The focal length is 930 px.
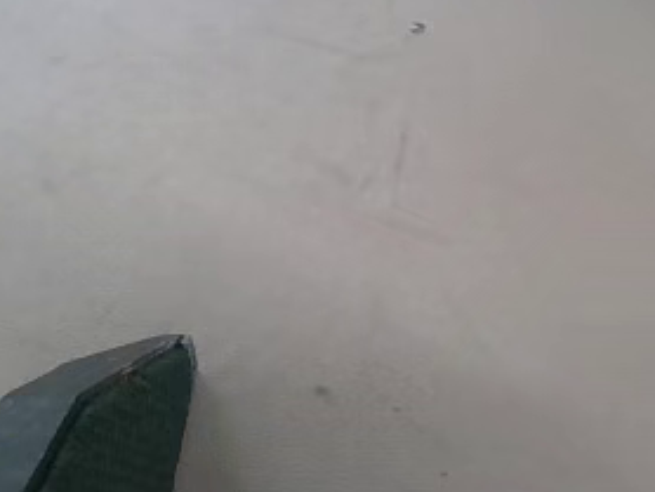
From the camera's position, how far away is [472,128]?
0.414 ft

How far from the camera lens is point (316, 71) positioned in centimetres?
13.5

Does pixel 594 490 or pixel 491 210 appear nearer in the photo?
pixel 594 490

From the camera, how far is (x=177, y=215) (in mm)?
120

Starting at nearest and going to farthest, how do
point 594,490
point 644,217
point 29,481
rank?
point 29,481 < point 594,490 < point 644,217

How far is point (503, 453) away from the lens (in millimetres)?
96

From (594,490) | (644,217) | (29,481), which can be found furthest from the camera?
(644,217)

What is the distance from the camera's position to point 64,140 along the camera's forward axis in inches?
5.10

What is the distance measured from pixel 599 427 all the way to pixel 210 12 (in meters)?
0.085

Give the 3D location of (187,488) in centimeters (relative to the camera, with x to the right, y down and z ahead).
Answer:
(-1.4, 2.5, 9.7)

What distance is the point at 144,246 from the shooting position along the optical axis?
11.8cm

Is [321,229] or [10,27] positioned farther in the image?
[10,27]

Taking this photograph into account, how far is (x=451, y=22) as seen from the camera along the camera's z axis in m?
0.140

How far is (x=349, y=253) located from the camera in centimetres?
11.5

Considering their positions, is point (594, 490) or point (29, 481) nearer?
point (29, 481)

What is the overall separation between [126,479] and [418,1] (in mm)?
90

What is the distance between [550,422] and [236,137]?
0.057 metres

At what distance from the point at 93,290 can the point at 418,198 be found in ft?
0.134

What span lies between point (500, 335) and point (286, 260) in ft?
0.091

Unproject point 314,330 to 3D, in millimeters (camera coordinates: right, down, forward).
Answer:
(-1, 10, 108)

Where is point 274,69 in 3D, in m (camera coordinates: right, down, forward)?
(-0.007, -0.025, 0.136)

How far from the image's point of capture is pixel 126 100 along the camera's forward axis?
5.27 inches

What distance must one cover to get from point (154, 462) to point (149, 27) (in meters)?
0.076
